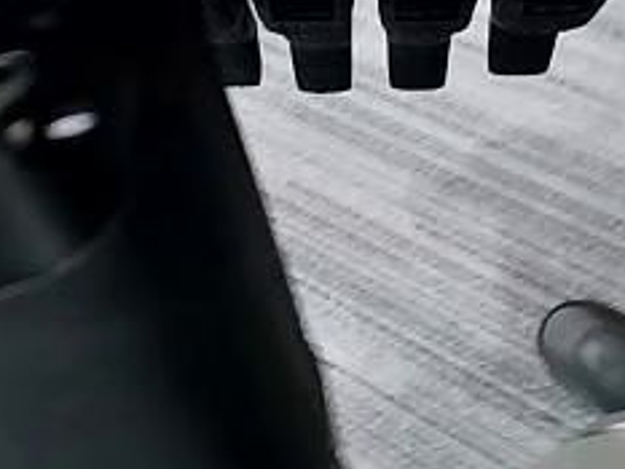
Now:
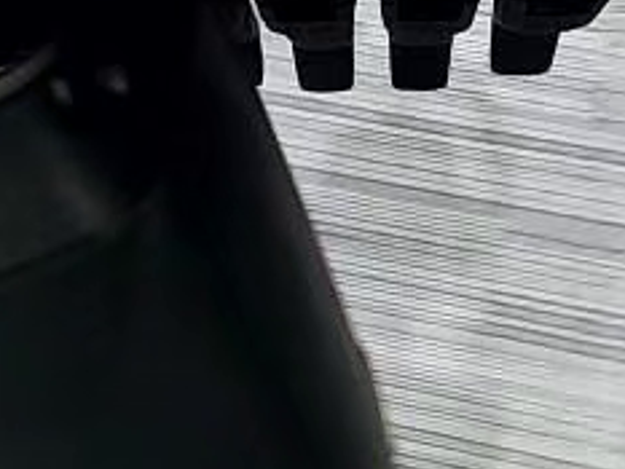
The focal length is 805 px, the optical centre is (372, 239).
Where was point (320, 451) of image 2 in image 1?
on the gripper
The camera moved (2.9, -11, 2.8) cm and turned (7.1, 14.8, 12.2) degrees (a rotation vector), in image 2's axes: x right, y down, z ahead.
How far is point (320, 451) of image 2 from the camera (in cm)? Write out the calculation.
Match in image 1: it moves with the camera, so can't triangulate
Depth ≈ 6.7 cm
